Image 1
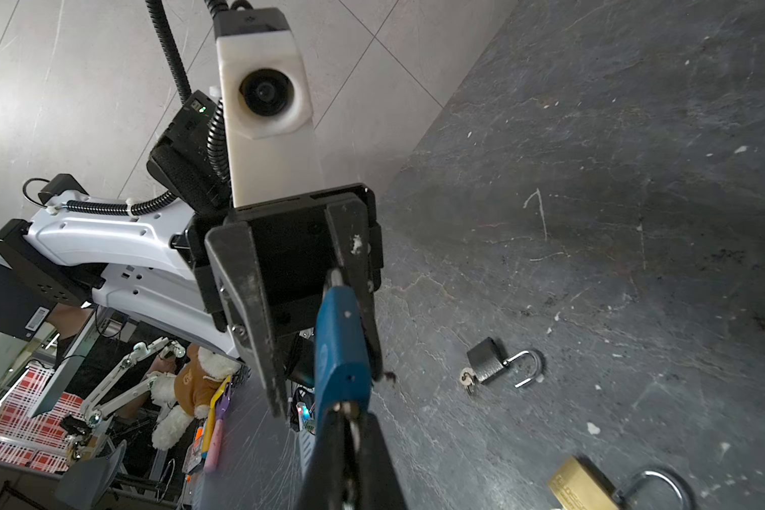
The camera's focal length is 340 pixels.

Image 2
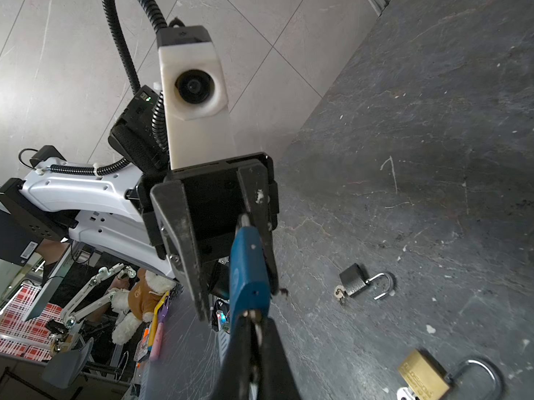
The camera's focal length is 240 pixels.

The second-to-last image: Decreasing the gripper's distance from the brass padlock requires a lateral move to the right.
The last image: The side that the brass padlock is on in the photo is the right.
